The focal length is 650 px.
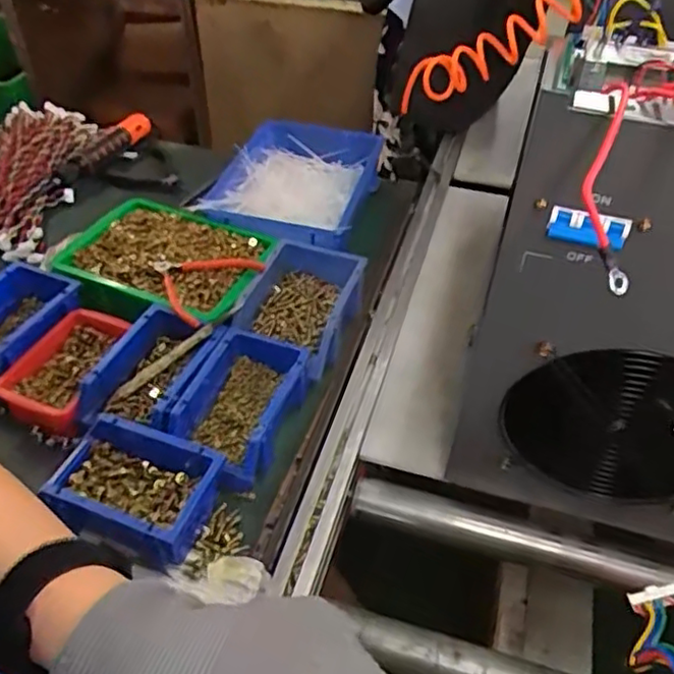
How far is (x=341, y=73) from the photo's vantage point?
1.842m

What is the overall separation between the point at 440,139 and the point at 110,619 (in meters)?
1.192

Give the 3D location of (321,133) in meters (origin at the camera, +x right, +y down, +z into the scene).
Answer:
(-0.026, -0.336, 1.070)

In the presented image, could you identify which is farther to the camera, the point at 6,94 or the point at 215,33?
the point at 6,94

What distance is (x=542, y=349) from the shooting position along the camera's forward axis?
52.4 cm

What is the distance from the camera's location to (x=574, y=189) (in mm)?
434

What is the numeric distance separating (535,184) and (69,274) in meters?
0.594

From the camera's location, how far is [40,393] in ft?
2.367

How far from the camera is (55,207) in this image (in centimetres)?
103.5

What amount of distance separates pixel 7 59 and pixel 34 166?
1481 mm

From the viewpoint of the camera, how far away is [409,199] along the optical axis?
1123 mm

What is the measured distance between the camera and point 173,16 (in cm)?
246.1

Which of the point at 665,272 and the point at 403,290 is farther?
the point at 403,290

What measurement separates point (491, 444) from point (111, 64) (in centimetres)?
237.3

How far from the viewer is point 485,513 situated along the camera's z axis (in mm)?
698

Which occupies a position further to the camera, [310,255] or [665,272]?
[310,255]

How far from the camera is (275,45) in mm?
1896

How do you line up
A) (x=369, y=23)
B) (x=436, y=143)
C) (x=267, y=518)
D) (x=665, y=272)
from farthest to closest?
(x=369, y=23) > (x=436, y=143) > (x=267, y=518) > (x=665, y=272)

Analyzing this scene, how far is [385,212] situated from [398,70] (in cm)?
37.8

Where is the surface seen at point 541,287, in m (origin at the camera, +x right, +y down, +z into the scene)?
(0.165, -0.040, 0.524)

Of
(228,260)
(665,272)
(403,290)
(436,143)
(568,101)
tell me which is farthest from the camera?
(436,143)

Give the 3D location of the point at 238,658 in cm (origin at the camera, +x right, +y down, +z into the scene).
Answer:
(-3.5, 11.4, 23.0)

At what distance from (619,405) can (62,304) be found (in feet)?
2.064
